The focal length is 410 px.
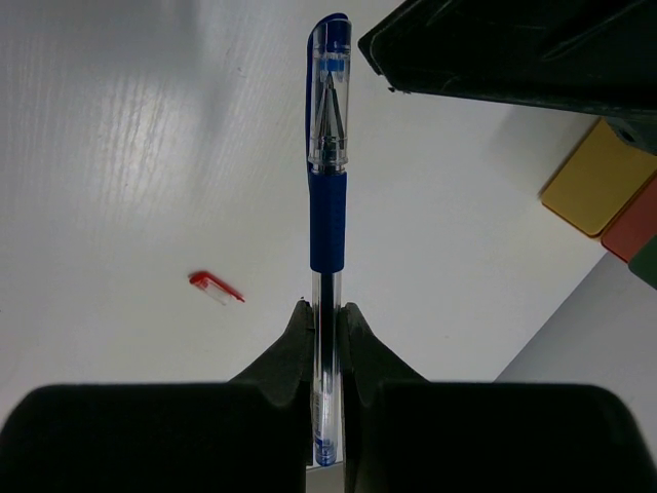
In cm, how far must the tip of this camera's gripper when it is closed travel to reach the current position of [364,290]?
24.4

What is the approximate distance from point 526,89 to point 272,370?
0.081 metres

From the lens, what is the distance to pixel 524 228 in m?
0.443

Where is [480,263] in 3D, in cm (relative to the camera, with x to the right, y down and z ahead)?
(16.1, 1.3, 44.9)

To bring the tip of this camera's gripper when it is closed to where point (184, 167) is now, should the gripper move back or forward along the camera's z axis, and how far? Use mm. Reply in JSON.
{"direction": "forward", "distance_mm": 96}

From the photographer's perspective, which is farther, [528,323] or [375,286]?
[528,323]

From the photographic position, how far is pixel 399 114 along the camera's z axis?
0.287 m

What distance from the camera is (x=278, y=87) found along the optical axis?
9.46 inches

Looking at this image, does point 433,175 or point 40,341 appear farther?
point 433,175

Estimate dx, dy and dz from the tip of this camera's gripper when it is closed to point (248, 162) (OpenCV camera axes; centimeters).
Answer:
(-5.3, -7.9, 11.2)

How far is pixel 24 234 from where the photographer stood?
0.750 feet

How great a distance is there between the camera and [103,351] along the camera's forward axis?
0.995 ft

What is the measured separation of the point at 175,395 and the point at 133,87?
0.220 m

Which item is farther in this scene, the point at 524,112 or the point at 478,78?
the point at 524,112

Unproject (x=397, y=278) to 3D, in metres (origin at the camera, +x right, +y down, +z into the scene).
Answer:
(0.061, 0.027, 0.402)

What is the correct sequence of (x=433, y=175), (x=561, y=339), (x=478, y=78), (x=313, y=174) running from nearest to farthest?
(x=478, y=78), (x=313, y=174), (x=433, y=175), (x=561, y=339)

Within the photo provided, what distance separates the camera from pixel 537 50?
84mm

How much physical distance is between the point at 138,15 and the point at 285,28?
7.5 cm

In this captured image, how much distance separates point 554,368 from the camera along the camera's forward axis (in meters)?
0.677

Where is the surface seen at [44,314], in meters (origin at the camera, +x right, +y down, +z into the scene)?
(-0.193, 0.042, 0.264)

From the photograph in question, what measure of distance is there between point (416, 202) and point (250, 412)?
1.054 feet

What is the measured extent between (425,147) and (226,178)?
15.5 centimetres

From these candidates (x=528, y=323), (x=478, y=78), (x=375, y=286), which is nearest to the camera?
(x=478, y=78)

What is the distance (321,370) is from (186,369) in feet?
0.891

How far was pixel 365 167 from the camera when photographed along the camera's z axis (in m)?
0.304

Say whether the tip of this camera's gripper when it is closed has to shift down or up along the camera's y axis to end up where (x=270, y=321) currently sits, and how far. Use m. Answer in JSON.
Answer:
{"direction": "down", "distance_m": 0.042}

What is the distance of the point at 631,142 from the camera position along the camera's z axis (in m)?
0.157
